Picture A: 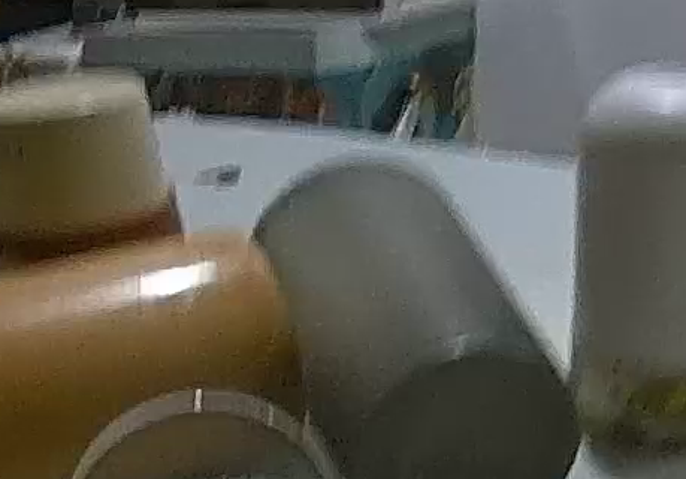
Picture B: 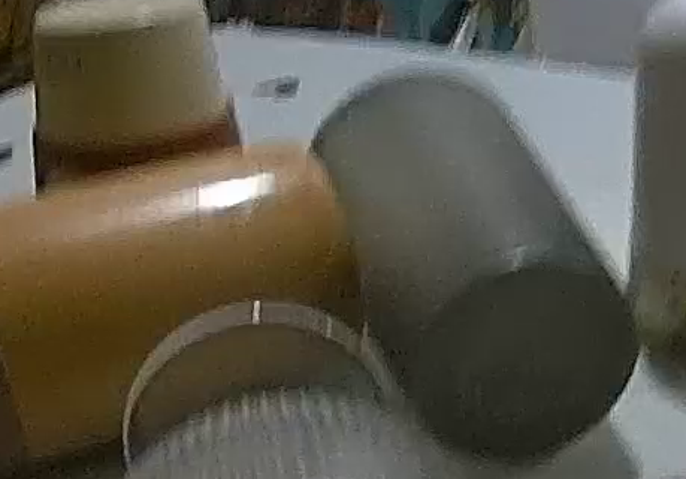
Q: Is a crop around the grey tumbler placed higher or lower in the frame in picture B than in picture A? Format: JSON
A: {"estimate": "higher"}
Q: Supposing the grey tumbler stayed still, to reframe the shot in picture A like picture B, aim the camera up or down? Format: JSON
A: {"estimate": "down"}
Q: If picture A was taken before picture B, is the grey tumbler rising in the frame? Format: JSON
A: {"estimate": "yes"}
